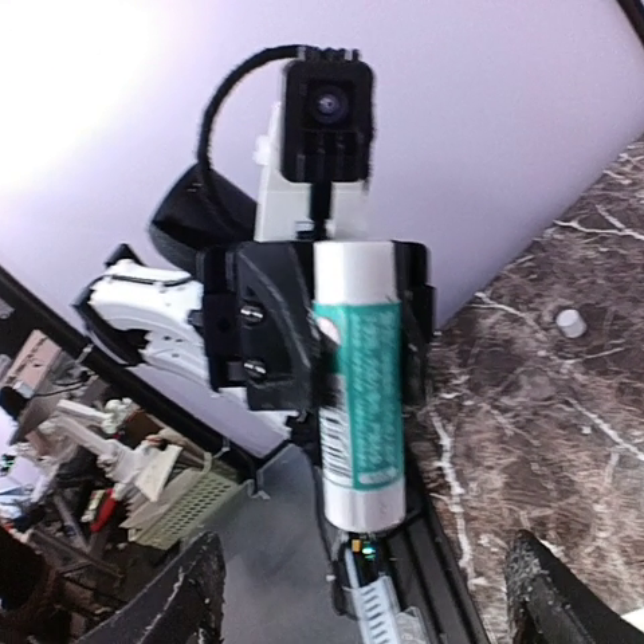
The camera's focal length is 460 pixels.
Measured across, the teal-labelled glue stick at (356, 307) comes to 2 cm.
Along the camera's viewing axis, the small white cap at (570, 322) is 47 cm out.
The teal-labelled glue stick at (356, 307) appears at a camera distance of 12 cm.
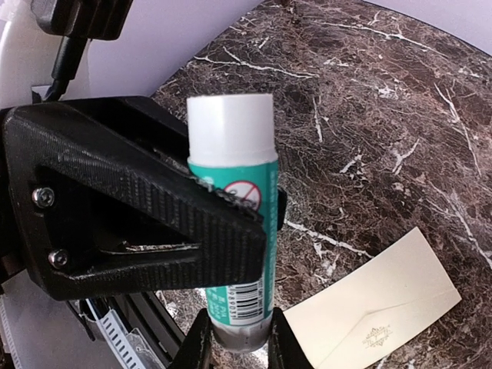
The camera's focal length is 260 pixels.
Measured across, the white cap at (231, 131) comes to 2 cm.
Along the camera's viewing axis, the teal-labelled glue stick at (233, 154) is 6 cm out.
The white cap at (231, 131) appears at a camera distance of 6 cm.
